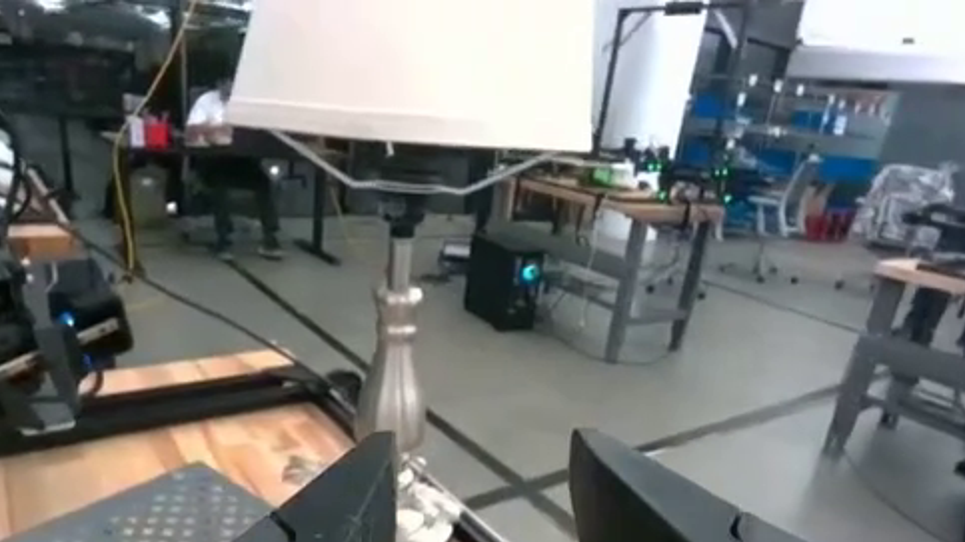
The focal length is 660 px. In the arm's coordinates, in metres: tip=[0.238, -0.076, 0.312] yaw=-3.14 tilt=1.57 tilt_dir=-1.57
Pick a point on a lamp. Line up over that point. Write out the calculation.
Lamp: pixel (398, 381)
Going straight down, the gripper lands: below the picture
Offset right in the picture ≈ -0.030 m
Offset up in the picture ≈ 0.390 m
Picture right, in the arm's axes = (cos(yaw), sin(yaw)) = (cos(-3.14), sin(-3.14)) = (-1.000, -0.002)
Picture up, in the arm's axes = (-sin(yaw), cos(yaw)) = (0.002, -1.000)
Move = offset right × picture right + offset up × picture up = -0.030 × (-1.000, -0.002) + 0.390 × (0.002, -1.000) = (0.031, -0.390) m
Goal = tip + move = (0.238, -0.076) + (0.031, -0.390) = (0.269, -0.466) m
Length of the move = √(0.031² + (-0.390)²) = 0.391 m
Lined up already (within 0.02 m)? 0.391 ≥ 0.02, so no
